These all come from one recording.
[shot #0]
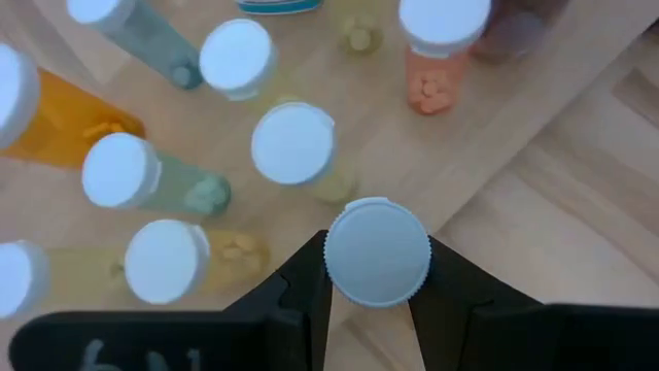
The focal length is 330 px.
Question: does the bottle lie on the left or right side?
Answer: left

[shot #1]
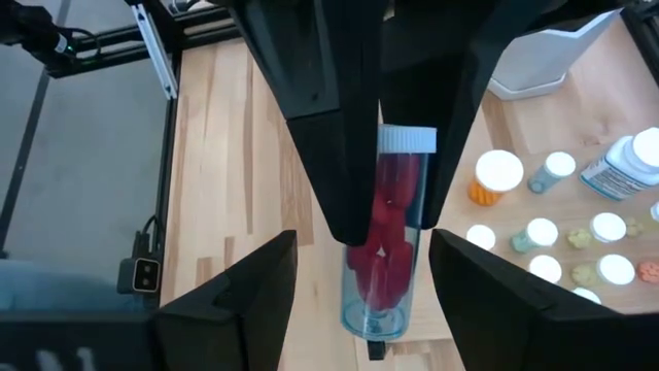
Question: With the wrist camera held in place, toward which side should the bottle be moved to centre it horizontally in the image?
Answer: left

